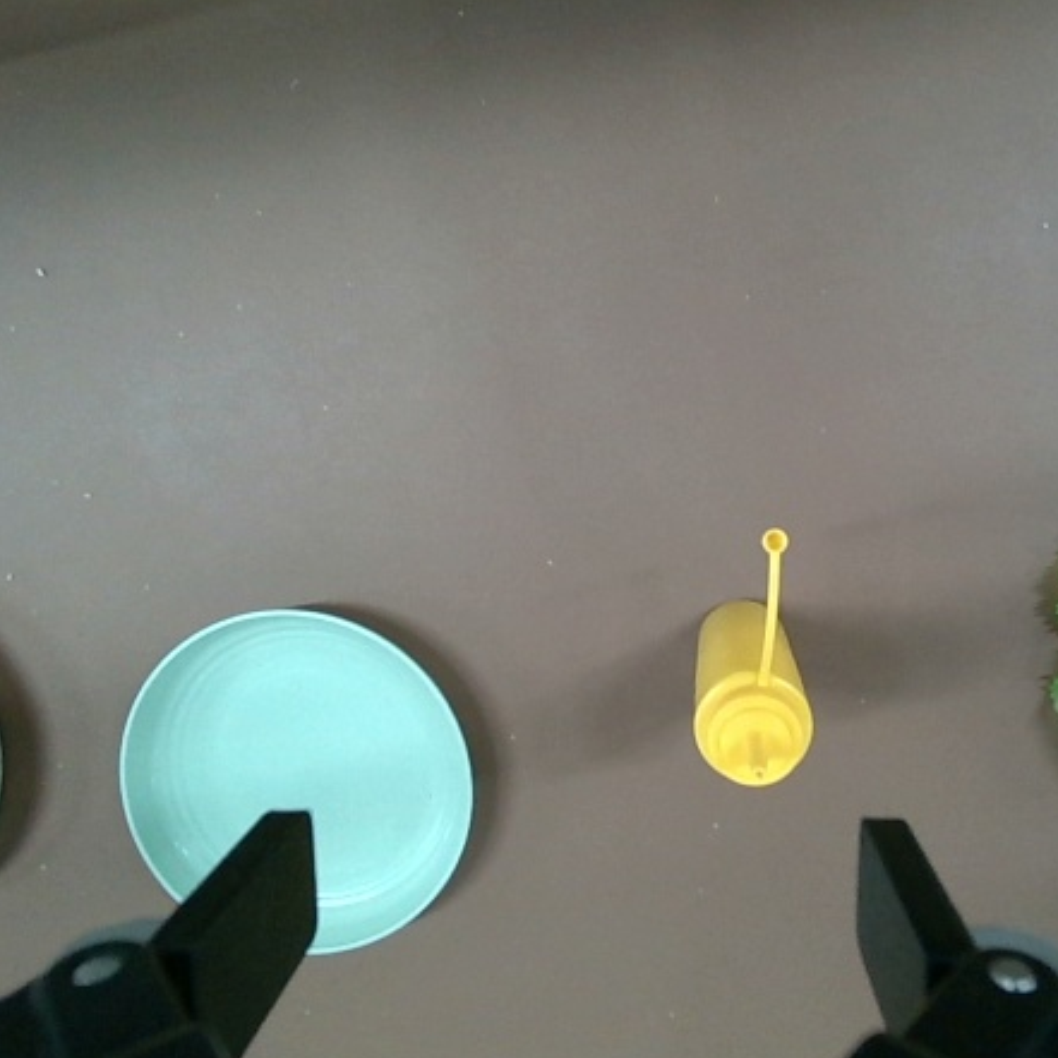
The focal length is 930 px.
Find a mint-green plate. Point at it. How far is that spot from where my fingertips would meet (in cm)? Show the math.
Where the fingertips would meet: at (595, 838), depth: about 16.4 cm
Mint-green plate: at (284, 706), depth: about 52.7 cm
Ahead = object depth - fingertip depth = 52.7 - 16.4 = 36.3 cm
Right of the fingertips: about -20.1 cm
Down from the fingertips: about 5.8 cm
Straight-line distance = sqrt(ahead^2 + right^2 + down^2) = sqrt(36.3^2 + (-20.1)^2 + 5.8^2) = 41.9 cm
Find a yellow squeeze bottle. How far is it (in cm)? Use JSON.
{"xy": [754, 723], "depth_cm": 36.6}
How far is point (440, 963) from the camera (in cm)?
54.6
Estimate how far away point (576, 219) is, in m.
0.50
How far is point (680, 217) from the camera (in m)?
0.49
